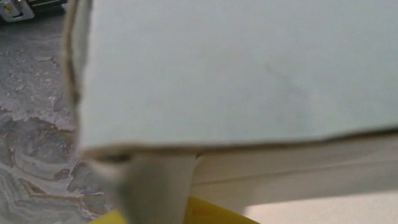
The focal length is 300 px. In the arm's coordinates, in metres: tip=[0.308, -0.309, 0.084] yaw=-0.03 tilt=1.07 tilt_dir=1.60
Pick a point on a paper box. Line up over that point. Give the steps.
Paper box: at (248, 44)
Going straight down, the gripper lands at: (172, 212)
Error right in the picture: about 0.019 m
Error up in the picture: about 0.008 m
Picture right, in the arm's axes = (cos(yaw), sin(yaw)) = (cos(-0.03), sin(-0.03)) = (1.000, -0.030)
Picture up, in the arm's axes = (-sin(yaw), cos(yaw)) = (0.030, 1.000)
Move = error right * picture right + error up * picture up = 0.019 * (1.000, -0.030) + 0.008 * (0.030, 1.000) = (0.019, 0.007) m
Goal = tip + move = (0.308, -0.309) + (0.019, 0.007) = (0.327, -0.302) m
Distance to move = sqrt(0.019^2 + 0.007^2) = 0.02025 m
Lined up before the move (within 0.02 m)? 0.02025 >= 0.02, so no
